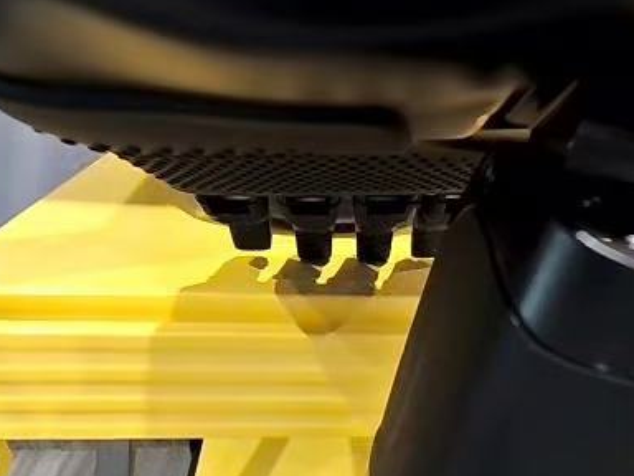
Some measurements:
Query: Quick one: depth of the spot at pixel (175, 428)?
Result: 192 mm
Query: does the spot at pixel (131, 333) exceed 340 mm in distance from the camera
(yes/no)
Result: no
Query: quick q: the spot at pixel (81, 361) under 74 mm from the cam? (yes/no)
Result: no
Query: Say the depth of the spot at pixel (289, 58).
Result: 52 mm
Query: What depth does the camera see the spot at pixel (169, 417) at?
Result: 190 mm
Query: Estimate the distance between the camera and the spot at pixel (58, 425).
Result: 195 mm
